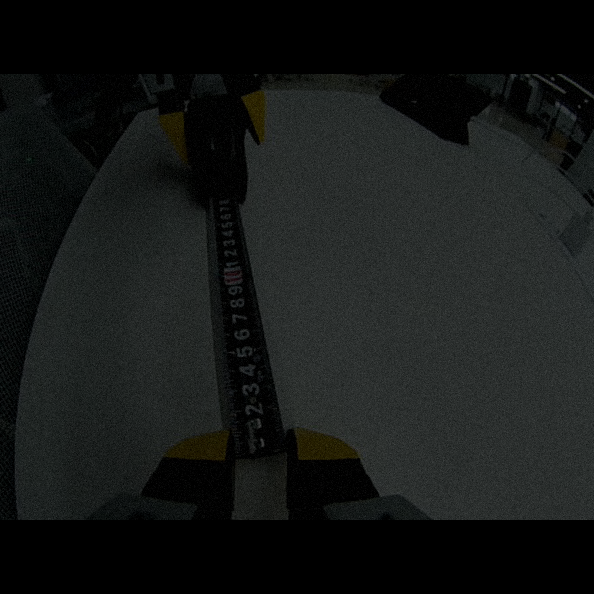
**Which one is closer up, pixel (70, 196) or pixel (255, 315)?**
Pixel (255, 315)

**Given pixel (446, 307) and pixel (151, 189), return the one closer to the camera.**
Pixel (446, 307)

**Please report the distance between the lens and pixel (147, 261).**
About 7.1 inches

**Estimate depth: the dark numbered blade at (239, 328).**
About 5.9 inches

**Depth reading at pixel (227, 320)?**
About 6.0 inches

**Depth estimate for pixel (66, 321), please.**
About 5.7 inches

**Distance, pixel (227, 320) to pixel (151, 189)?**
About 7.3 inches

